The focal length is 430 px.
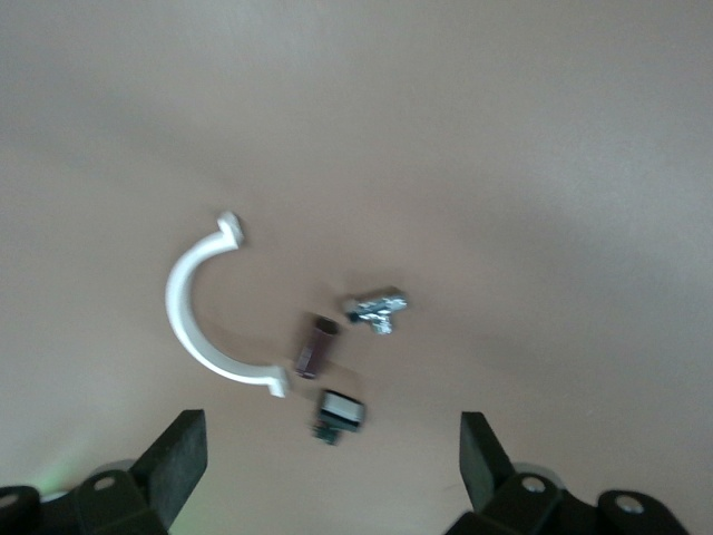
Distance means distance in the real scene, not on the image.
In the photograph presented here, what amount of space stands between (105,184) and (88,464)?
1.242 ft

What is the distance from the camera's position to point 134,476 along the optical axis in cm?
11.3

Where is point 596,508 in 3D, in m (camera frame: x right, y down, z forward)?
(0.056, 0.056, 0.102)

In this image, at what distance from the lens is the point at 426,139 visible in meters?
0.380

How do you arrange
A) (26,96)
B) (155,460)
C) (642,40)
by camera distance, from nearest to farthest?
(155,460) → (642,40) → (26,96)

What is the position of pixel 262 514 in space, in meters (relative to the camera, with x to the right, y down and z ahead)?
(-0.130, 0.321, 0.569)

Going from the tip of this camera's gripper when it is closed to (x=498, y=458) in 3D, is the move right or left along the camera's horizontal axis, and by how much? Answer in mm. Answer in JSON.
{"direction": "right", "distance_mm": 48}

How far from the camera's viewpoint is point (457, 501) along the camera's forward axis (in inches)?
21.14

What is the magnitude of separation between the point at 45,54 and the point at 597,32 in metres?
0.465

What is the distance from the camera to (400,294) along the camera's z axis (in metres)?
0.433

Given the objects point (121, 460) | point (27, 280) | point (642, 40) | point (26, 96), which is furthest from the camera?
point (121, 460)

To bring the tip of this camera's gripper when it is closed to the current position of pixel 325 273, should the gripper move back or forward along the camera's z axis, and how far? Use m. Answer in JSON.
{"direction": "forward", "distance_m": 0.270}

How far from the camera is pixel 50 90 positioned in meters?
0.385

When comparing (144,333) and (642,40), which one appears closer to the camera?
(642,40)

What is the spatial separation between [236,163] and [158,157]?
74 millimetres

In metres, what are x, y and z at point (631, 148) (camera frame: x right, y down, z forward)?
(0.235, -0.107, 0.371)

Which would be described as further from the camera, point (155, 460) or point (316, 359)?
point (316, 359)

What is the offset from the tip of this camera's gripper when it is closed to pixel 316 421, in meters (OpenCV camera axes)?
(-0.039, 0.109, 0.330)

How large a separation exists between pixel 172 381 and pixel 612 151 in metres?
0.510

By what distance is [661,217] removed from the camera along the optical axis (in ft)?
1.282

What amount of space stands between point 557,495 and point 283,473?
0.502 meters

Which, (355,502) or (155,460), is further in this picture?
(355,502)

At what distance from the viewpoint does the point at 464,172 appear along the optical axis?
0.388 meters

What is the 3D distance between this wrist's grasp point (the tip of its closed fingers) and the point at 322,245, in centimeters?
27.5

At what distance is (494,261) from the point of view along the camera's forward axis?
41.7 centimetres

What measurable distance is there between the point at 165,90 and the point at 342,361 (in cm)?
31.4

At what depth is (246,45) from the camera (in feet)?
1.185
